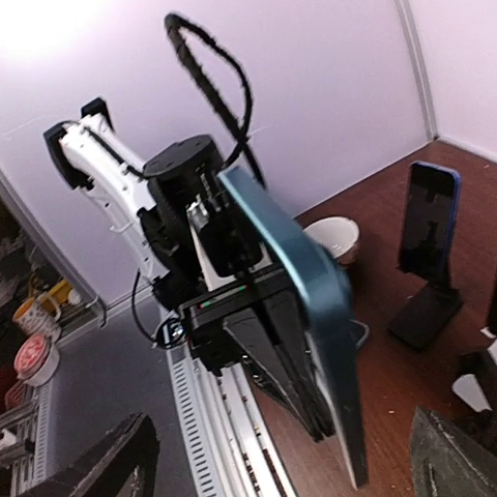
Which way should the phone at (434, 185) slide to reach the nearer side edge of the photo, right or left? Right
Which vertical line of a 3x3 composition grid lies closer to the phone: right or left? Right
If this image were split down the middle into two tiles, which tile would hold the small stand at (422, 318), right or left? Right
